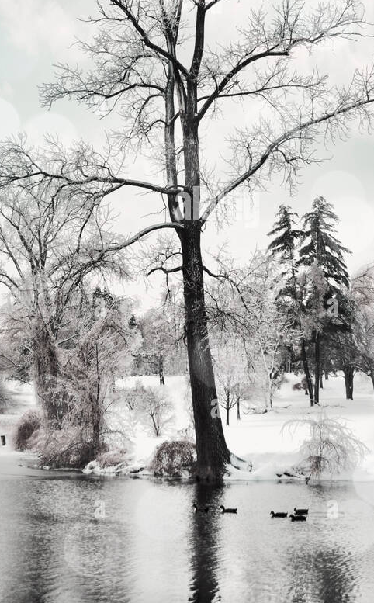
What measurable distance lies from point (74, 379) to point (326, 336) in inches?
813

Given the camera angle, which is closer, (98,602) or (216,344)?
(98,602)

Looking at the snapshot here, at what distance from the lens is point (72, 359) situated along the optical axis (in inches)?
987

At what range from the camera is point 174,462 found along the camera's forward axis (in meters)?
19.4

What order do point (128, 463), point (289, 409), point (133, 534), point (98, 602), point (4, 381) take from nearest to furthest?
point (98, 602) < point (133, 534) < point (128, 463) < point (289, 409) < point (4, 381)

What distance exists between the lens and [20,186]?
716 inches

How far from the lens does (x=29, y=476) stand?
72.0ft

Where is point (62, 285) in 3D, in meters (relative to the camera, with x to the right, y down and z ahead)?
(-3.03, -0.42, 17.66)

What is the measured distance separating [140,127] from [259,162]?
3899 millimetres

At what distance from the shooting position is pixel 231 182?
18.7 metres

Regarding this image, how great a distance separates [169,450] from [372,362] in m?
24.0

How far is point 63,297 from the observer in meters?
17.9

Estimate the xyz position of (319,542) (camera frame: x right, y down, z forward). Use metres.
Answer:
(1.95, 3.53, 10.77)

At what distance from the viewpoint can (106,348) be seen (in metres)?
25.1

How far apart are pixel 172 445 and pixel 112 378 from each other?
5.54m

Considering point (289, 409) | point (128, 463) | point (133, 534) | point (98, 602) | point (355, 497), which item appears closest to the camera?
point (98, 602)

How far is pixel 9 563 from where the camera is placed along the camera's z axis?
10012 mm

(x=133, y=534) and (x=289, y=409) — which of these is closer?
(x=133, y=534)

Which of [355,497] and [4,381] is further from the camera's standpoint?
[4,381]

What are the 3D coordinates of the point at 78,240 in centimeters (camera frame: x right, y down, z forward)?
(-259, -148, 1725)

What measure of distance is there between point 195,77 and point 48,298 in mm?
6971

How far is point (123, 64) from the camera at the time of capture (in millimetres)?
18640

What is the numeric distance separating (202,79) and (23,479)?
480 inches
